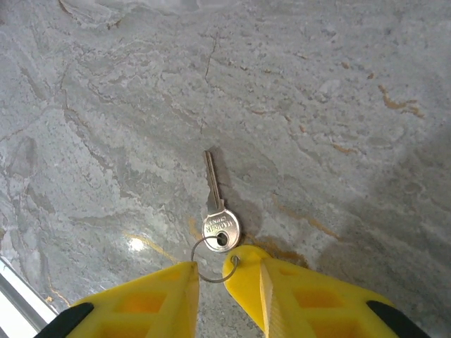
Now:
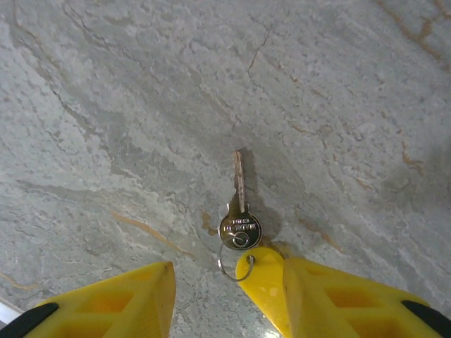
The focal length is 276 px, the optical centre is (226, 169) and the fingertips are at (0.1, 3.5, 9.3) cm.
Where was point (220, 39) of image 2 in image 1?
[180, 62]
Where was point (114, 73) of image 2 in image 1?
[117, 118]
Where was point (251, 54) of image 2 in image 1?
[205, 63]
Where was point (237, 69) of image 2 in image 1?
[196, 80]
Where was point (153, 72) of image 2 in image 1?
[140, 107]
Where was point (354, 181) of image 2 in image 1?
[331, 148]
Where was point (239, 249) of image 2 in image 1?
[224, 251]
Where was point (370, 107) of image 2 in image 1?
[327, 63]
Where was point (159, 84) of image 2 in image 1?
[144, 114]
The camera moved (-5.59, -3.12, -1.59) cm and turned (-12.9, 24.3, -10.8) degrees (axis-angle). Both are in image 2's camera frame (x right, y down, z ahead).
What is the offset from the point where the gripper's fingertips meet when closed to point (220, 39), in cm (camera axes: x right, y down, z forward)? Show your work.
Match in image 1: (180, 62)
Lens distortion: small
Corrected for the turn = (180, 62) rotated by (12.9, -24.3, 10.8) degrees = (61, -70)
Parallax in x = 61 - 220 = -159 px
Pixels from centre = 61 - 226 = -165 px
Depth = (focal length * move right - pixels from centre * move ahead) / parallax = (276 * (-5.59) - (-165) * (-1.59)) / (-159) = (-1542.84 - 262.35) / (-159) = -1805.19 / (-159) = 11.4 cm
Right of the camera = (x - centre x) * depth / focal length = (220 - 226) * 11.4 / 276 = -0.2 cm
Down from the camera = (y - centre y) * depth / focal length = (39 - 169) * 11.4 / 276 = -5.4 cm
Offset = (right, down, depth) - fingertips = (-0.2, -5.4, 11.4) - (0.1, 3.5, 9.3) = (-0.3, -8.9, 2.1) cm
Would the fingertips close on that exact spot? no
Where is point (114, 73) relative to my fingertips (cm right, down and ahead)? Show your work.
Match in image 1: (117, 118)
Lens distortion: small
Corrected for the turn = (117, 118) rotated by (12.9, -24.3, 10.8) degrees = (-54, -26)
Parallax in x = -54 - 114 = -168 px
Pixels from centre = -54 - 226 = -280 px
Depth = (focal length * move right - pixels from centre * move ahead) / parallax = (276 * (-5.59) - (-280) * (-1.59)) / (-168) = (-1542.84 - 445.2) / (-168) = -1988.04 / (-168) = 11.8 cm
Right of the camera = (x - centre x) * depth / focal length = (114 - 226) * 11.8 / 276 = -4.8 cm
Down from the camera = (y - centre y) * depth / focal length = (73 - 169) * 11.8 / 276 = -4.1 cm
Offset = (right, down, depth) - fingertips = (-4.8, -4.1, 11.8) - (0.1, 3.5, 9.3) = (-4.9, -7.6, 2.5) cm
Would the fingertips close on that exact spot? no
